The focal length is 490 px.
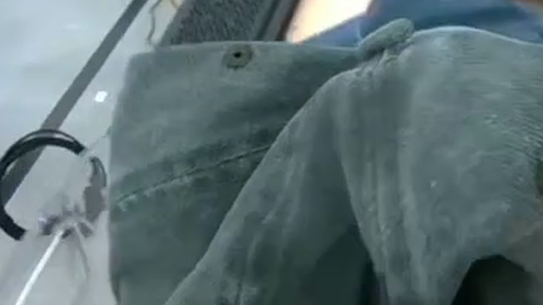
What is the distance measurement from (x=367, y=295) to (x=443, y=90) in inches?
1.56

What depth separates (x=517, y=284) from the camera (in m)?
0.07

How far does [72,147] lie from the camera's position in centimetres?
142.4

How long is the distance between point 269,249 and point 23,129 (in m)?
1.86

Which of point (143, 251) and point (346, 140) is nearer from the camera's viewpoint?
point (346, 140)

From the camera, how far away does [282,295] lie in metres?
0.10

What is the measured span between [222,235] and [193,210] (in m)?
0.02

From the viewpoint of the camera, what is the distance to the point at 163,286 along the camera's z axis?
128mm

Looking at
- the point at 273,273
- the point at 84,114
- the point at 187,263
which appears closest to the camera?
the point at 273,273

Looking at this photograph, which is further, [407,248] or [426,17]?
[426,17]

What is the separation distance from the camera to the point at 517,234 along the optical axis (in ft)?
0.25

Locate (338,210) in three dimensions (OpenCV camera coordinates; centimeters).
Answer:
(1.4, 1.1, 9.7)

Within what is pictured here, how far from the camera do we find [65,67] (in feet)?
6.35

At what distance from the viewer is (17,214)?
1518mm

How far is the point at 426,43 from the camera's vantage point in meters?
0.10

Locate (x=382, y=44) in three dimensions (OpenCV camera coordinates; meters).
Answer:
(0.025, -0.024, 0.107)

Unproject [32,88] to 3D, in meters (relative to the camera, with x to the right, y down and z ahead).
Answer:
(-0.846, -0.230, 1.902)

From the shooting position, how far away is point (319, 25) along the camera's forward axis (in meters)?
0.40

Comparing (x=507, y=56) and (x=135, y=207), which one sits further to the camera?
(x=135, y=207)

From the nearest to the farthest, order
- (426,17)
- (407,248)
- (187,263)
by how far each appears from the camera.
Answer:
(407,248)
(187,263)
(426,17)

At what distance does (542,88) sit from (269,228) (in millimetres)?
60

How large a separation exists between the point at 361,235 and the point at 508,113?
0.113 feet
